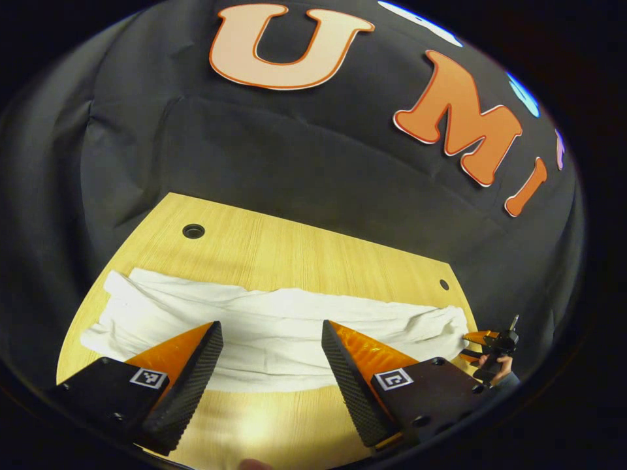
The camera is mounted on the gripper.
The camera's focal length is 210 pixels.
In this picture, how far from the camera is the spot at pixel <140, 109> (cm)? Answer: 26.9cm
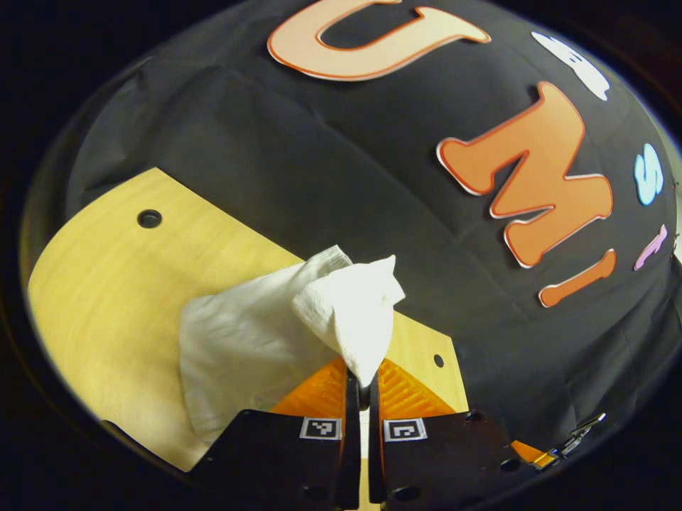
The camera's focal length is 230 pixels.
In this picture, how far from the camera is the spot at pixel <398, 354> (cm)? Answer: 53.8cm
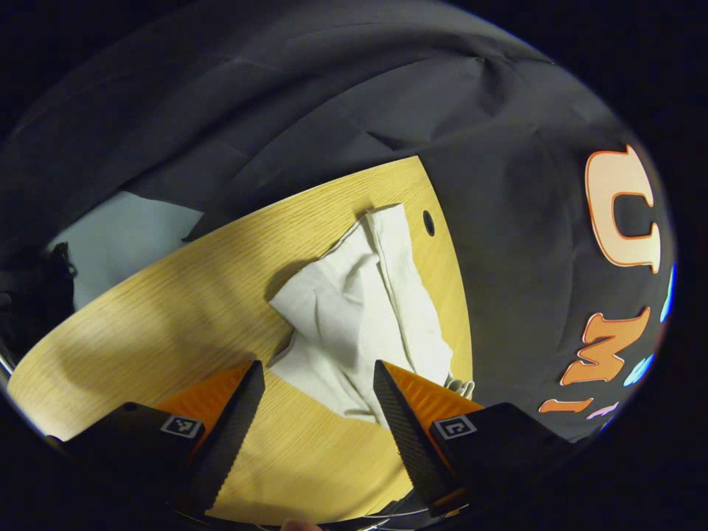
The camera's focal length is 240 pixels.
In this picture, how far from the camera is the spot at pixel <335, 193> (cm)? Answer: 23.4cm
